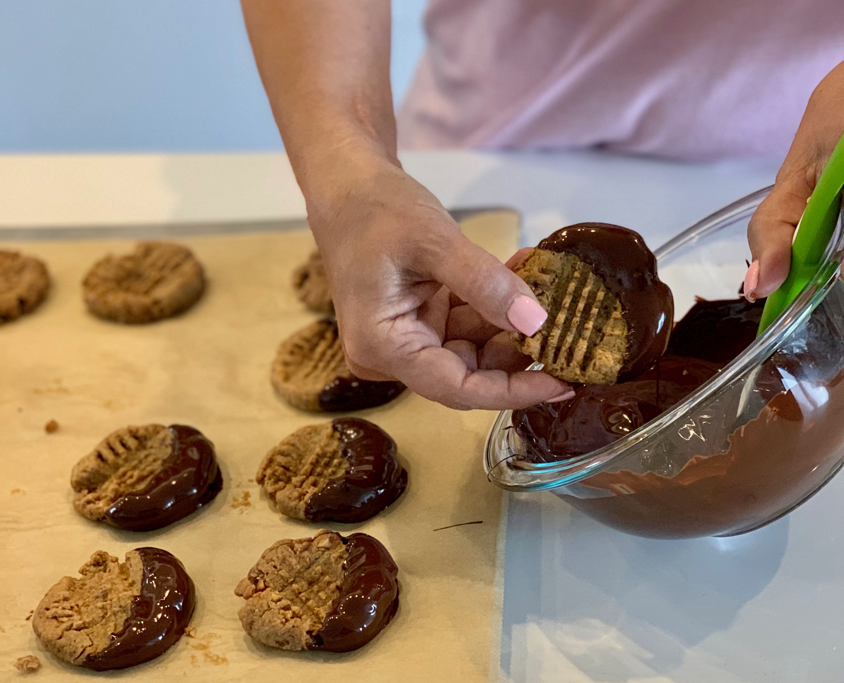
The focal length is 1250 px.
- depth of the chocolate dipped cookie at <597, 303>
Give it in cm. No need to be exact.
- 50 cm
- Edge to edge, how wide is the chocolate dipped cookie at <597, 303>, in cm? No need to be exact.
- 6 cm
